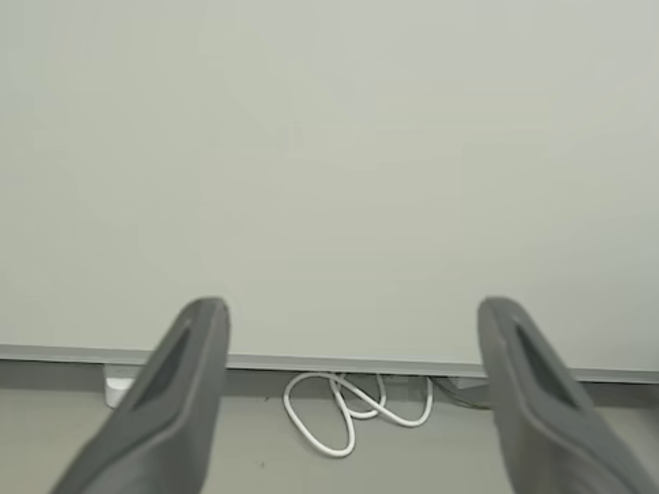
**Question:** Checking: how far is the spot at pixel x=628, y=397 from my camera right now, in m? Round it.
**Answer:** Around 0.94 metres

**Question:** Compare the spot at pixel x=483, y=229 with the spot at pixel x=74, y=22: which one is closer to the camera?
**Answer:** The spot at pixel x=74, y=22

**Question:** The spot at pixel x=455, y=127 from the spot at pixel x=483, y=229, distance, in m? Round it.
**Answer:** Around 0.13 metres

